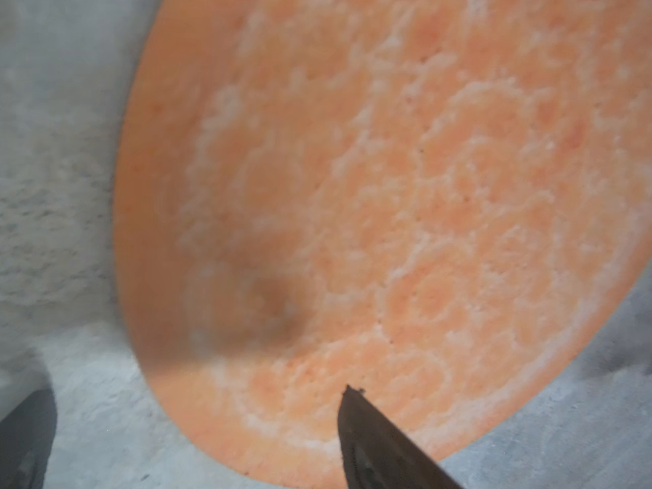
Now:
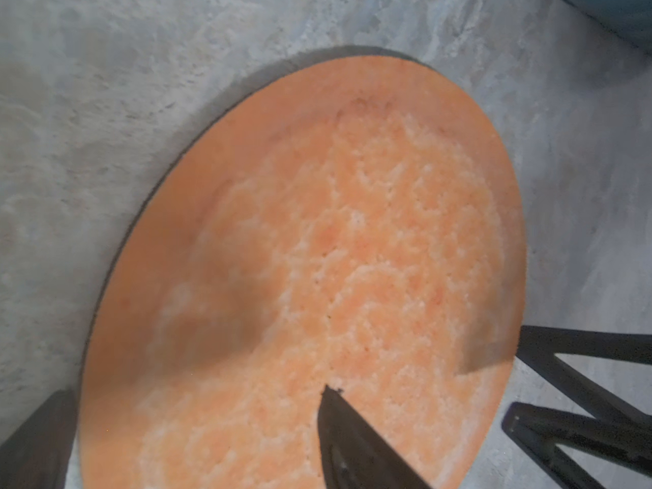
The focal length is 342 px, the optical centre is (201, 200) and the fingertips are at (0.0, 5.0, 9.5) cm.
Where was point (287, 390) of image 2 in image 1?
[359, 240]
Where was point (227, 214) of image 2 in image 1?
out of view
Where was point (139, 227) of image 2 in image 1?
[166, 8]
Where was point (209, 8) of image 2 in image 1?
out of view
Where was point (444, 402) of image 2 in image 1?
[559, 276]
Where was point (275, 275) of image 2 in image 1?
[352, 83]
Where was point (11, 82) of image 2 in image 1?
out of view
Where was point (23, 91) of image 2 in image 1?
out of view
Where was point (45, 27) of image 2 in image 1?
out of view
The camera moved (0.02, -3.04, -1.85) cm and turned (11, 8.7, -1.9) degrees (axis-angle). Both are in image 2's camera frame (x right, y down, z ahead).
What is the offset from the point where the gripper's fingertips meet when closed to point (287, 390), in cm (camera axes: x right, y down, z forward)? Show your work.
In image 1: (359, 240)
Lens distortion: small, but non-square pixels can throw off triangulation
Depth ≈ 12.3 cm
Right of the camera ≈ 3.1 cm
Down from the camera ≈ 6.4 cm
Offset = (right, down, depth) - fingertips = (3.1, 6.4, 12.3) - (0.0, 5.0, 9.5) = (3.1, 1.4, 2.8) cm
Would closing now pinch that exact spot? no
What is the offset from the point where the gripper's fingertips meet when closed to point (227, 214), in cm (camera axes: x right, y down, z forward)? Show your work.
In image 1: out of view, so can't triangulate
Depth ≈ 10.3 cm
Right of the camera = (x - centre x) · depth / focal length = (227 - 201) · 10.3 / 342 = 0.8 cm
Down from the camera = (y - centre y) · depth / focal length = (214 - 200) · 10.3 / 342 = 0.4 cm
Offset = (right, down, depth) - fingertips = (0.8, 0.4, 10.3) - (0.0, 5.0, 9.5) = (0.8, -4.6, 0.8) cm
Would closing now pinch that exact spot? no
